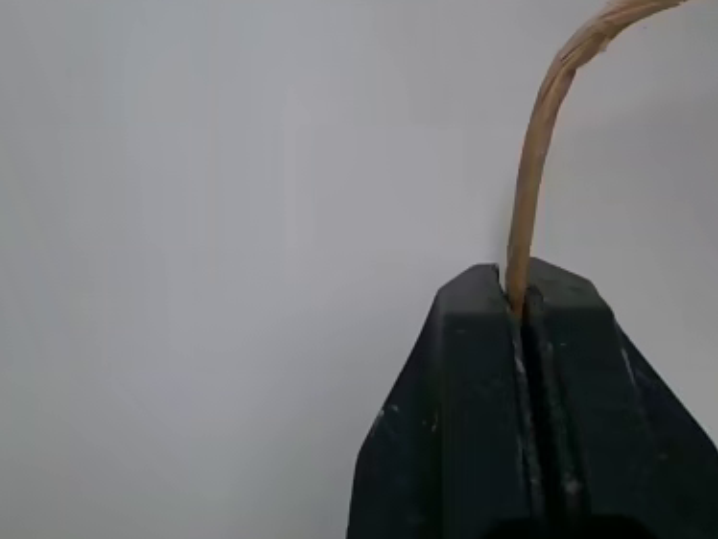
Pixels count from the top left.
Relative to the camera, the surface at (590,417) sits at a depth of 6.4 cm.
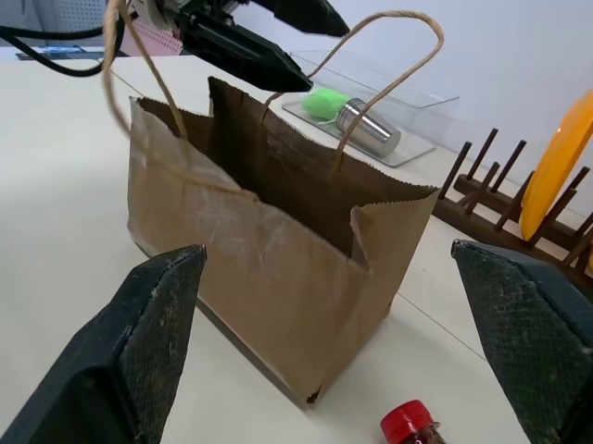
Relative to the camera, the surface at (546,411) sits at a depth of 6.6 cm.
